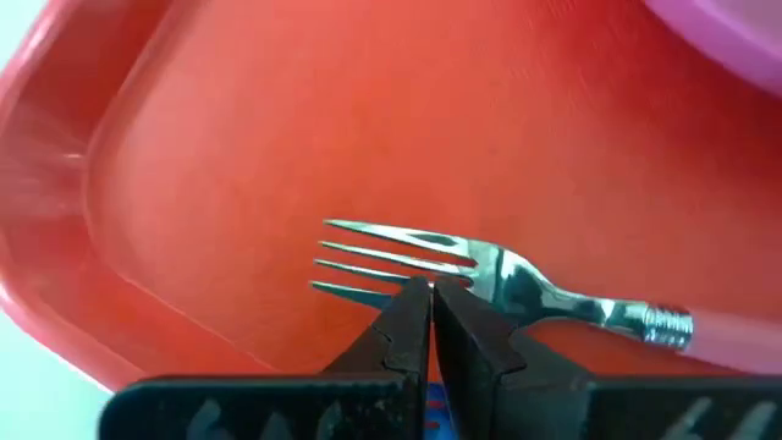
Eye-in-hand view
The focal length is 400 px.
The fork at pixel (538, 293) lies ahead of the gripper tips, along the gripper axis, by 1.7 centimeters.
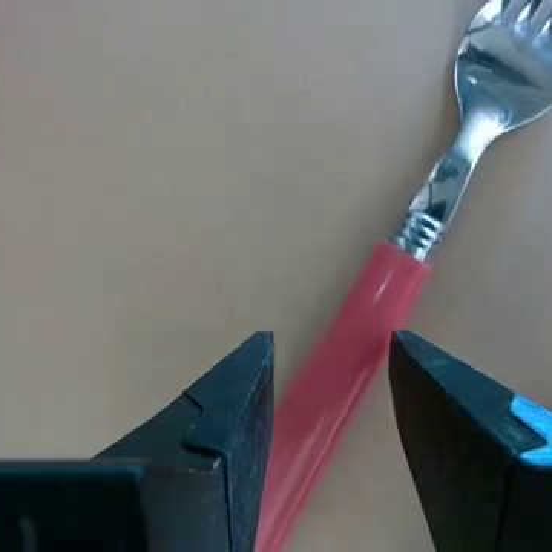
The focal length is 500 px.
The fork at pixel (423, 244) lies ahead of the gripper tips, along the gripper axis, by 1.7 centimeters.
